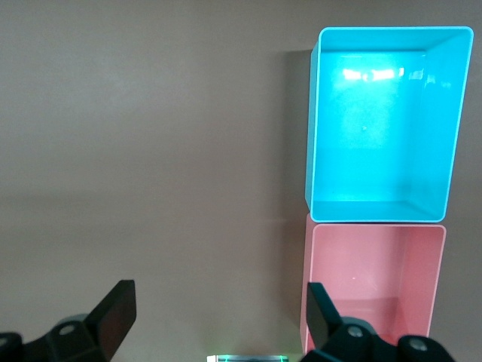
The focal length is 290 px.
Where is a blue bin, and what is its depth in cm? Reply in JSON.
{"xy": [387, 86], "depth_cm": 56.0}
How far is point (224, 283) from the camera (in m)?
0.659
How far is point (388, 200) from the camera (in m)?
0.610
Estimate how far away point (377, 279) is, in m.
0.648
